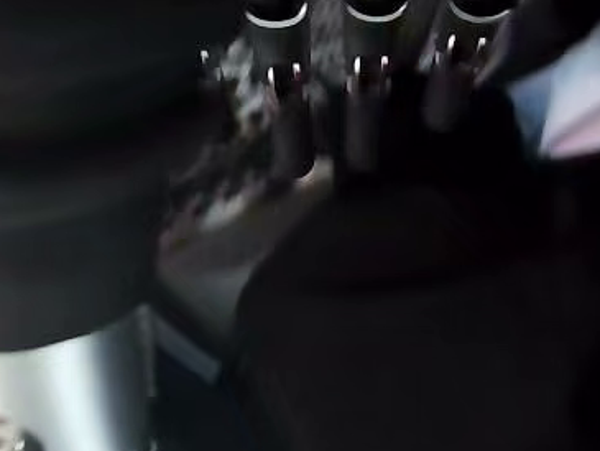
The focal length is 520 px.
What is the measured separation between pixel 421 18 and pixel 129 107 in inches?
5.26

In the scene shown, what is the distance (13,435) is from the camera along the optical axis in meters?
0.091

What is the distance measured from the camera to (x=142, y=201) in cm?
7.1

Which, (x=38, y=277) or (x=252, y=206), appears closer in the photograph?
(x=38, y=277)

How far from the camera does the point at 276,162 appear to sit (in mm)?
176

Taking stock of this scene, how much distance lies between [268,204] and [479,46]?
0.353 feet

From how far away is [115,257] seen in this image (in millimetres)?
76

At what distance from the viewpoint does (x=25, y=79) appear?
0.054 m

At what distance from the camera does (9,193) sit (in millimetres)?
59

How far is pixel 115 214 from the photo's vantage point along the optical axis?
7.0 centimetres

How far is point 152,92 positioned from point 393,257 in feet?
0.389

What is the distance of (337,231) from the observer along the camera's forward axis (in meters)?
0.175

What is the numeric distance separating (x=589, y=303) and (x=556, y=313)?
0.039ft

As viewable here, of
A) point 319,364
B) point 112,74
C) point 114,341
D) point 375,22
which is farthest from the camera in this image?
point 319,364

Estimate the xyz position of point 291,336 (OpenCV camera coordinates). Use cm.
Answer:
(-0.3, 3.7, 17.1)

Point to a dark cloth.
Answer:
(459, 323)

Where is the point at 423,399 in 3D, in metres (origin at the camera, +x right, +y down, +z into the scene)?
(0.038, 0.054, 0.158)

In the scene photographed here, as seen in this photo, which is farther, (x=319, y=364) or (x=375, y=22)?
(x=319, y=364)
